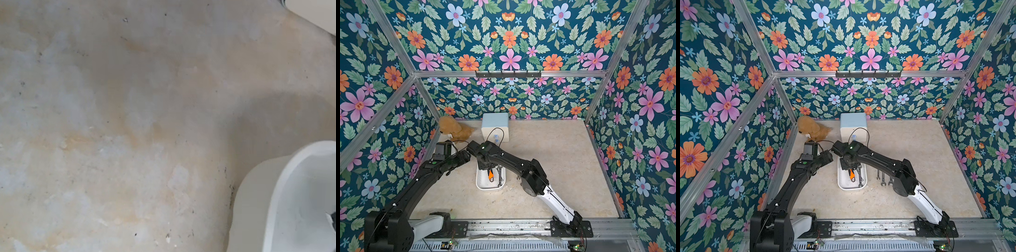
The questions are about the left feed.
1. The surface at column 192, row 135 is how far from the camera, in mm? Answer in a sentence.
Along the camera's viewing axis, the surface at column 192, row 135 is 229 millimetres out.
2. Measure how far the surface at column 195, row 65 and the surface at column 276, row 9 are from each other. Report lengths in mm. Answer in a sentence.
Between the surface at column 195, row 65 and the surface at column 276, row 9, the distance is 94 millimetres.
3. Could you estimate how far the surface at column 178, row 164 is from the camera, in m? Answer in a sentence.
The distance from the camera to the surface at column 178, row 164 is 0.224 metres.
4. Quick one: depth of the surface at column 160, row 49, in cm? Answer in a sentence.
From where the picture was taken, the surface at column 160, row 49 is about 22.8 centimetres away.
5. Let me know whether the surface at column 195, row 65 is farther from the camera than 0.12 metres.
yes
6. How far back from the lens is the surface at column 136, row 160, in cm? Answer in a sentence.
In camera coordinates, the surface at column 136, row 160 has a depth of 21.7 centimetres.
